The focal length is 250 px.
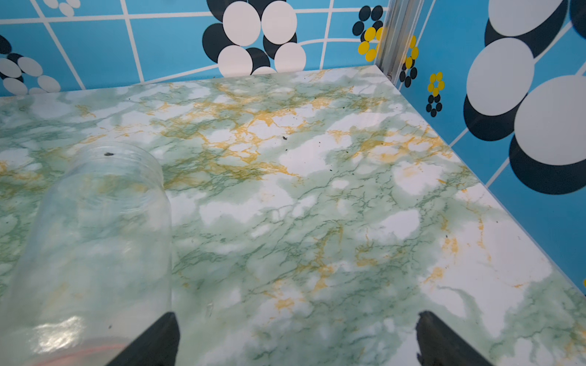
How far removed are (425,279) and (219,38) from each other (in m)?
0.406

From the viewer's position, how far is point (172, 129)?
0.300 meters

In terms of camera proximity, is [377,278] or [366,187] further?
[366,187]

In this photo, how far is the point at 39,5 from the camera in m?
0.316

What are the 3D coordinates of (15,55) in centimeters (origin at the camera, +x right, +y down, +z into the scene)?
(-38.5, -16.4, 34.1)

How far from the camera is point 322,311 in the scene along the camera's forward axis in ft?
0.577

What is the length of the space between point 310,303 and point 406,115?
280 millimetres

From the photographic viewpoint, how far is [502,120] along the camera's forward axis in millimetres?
294

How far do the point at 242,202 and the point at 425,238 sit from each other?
6.64 inches

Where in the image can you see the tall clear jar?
(97, 237)

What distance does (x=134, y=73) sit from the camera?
0.390 meters

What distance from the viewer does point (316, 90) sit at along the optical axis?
1.231ft

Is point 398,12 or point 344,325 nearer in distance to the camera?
point 344,325

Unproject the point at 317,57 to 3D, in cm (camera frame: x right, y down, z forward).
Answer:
(4.4, -20.9, 44.2)

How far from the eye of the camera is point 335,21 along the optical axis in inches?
16.19

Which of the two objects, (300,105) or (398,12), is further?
(398,12)

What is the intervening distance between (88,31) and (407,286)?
489 mm

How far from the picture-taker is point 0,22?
0.318 meters
